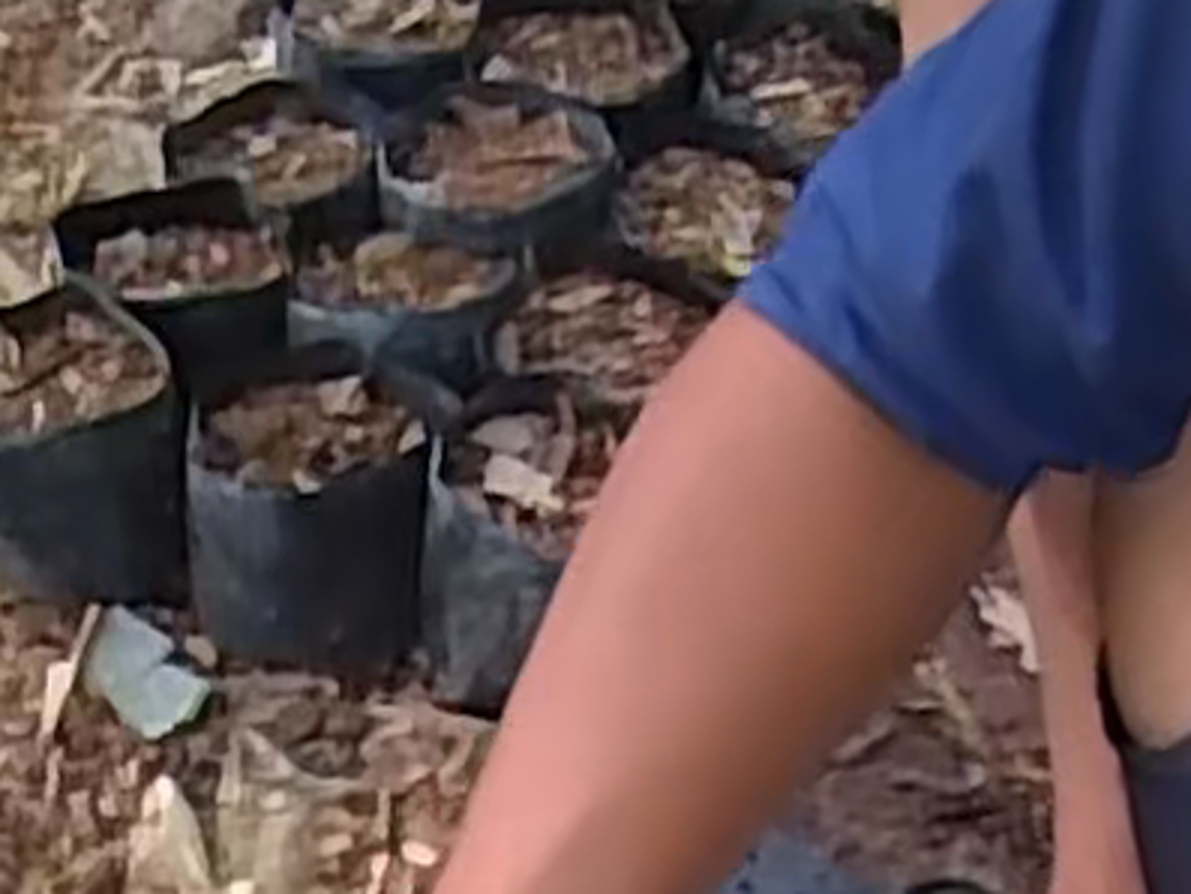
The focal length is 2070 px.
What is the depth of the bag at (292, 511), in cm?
79.1
